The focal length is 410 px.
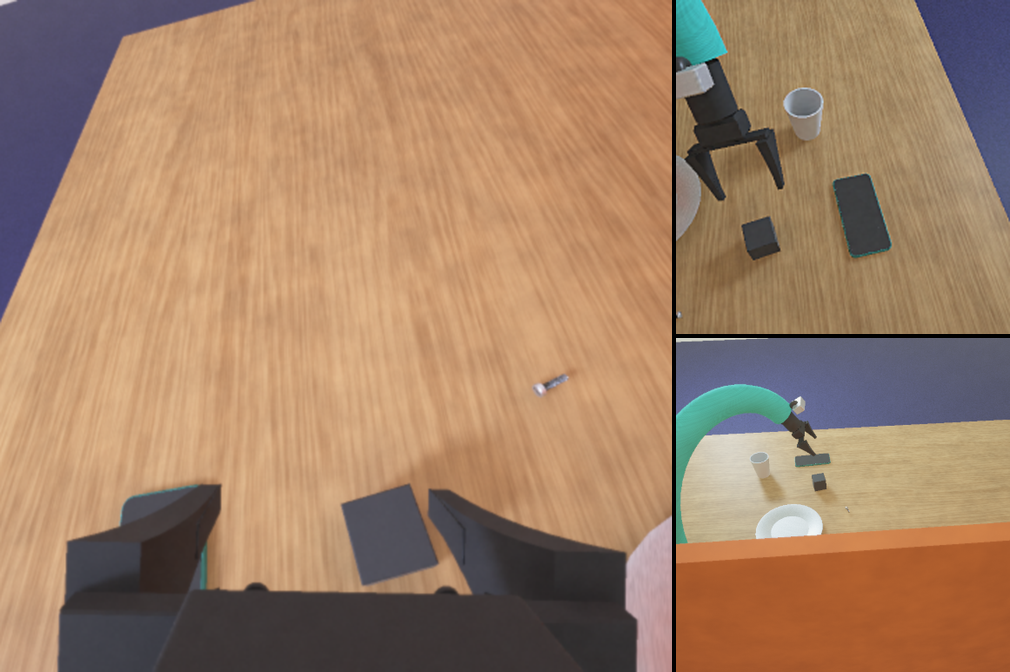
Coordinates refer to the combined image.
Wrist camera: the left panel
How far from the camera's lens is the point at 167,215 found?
546 millimetres

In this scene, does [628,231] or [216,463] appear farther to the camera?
[628,231]

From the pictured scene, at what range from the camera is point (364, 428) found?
0.353 m

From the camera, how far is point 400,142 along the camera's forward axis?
0.547 metres

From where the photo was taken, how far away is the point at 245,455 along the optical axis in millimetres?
355

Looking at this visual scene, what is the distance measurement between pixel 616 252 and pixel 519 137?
19.9 centimetres

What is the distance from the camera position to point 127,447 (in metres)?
0.375

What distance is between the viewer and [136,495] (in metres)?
0.350

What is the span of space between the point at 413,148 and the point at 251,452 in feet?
1.396

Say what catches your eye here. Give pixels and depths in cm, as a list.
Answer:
- cube [388,535]: 26.4 cm
- bolt [544,387]: 34.2 cm

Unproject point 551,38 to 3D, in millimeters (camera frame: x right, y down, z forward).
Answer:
(310, -432, 616)

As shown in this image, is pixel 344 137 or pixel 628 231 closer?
pixel 628 231

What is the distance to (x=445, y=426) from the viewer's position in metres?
0.345

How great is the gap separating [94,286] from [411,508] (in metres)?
0.453

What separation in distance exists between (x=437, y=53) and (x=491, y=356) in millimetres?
531

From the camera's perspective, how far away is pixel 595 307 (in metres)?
0.382

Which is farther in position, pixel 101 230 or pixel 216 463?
pixel 101 230

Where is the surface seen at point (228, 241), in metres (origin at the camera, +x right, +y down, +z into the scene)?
(-0.134, -0.117, 0.500)
